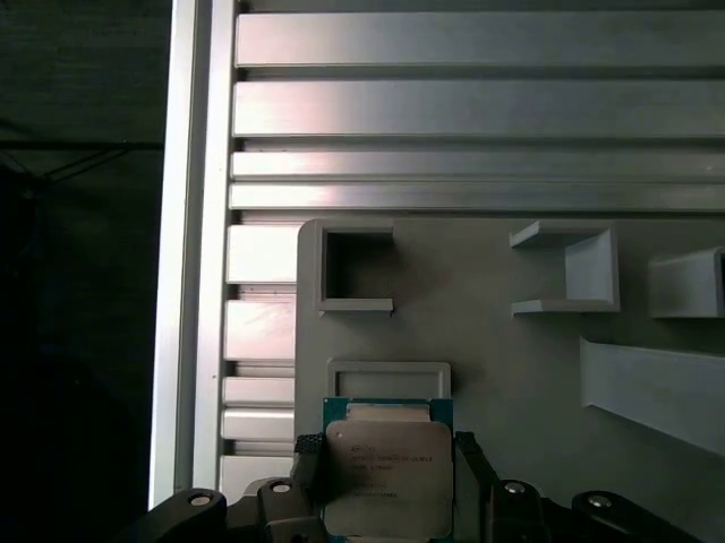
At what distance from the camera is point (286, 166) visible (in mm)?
241

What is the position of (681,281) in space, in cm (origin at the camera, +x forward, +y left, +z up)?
(20.6, -14.9, -0.2)

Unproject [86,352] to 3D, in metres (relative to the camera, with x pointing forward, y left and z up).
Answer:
(1.084, 0.665, -0.186)

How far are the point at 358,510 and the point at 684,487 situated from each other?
0.566ft

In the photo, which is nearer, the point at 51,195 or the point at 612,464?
the point at 612,464

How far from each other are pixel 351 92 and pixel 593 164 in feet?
0.440

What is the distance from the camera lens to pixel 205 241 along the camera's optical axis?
0.238 metres

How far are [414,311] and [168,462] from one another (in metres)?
0.148

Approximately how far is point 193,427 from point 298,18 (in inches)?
8.97

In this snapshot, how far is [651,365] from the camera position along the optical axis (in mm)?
169

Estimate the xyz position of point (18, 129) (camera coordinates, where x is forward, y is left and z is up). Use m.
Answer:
(1.154, 0.886, 0.381)

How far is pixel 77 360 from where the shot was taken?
108.3 cm

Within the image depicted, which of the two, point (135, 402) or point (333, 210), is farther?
point (135, 402)

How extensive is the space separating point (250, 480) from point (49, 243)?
1156 mm

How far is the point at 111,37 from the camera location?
1.165m

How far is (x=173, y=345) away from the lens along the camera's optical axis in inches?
9.20

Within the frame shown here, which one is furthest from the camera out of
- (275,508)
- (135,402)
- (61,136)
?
(61,136)

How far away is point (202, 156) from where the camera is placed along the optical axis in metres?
0.244

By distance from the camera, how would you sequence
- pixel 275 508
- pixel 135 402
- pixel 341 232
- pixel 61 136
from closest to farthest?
pixel 275 508 → pixel 341 232 → pixel 135 402 → pixel 61 136

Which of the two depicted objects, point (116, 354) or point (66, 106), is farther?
point (66, 106)

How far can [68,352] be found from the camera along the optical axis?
3.560 ft

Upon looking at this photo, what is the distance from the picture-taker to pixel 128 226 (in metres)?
1.111

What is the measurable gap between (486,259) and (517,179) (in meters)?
0.048
